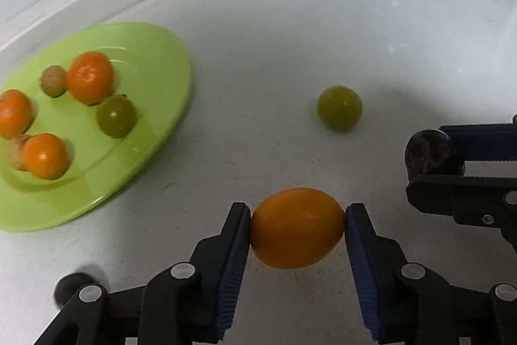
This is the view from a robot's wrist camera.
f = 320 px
Suppose the orange at (x=296, y=226) is centered in the frame; which way should the camera turn to center the dark fruit at (x=431, y=151) instead, right or left?
Answer: right
If you traced a finger across the picture starting from its right side, would it hit the dark fruit at (x=431, y=151) after the orange at (x=296, y=226)?
Answer: no
Sorting items by how far they are from the camera, farthest first, does the green fruit at (x=340, y=105) come after the orange at (x=296, y=226)?
Answer: no
Sweeping upward from the bottom border of the picture, would the orange at (x=296, y=226) be reached after the dark fruit at (x=431, y=151)?
Answer: no
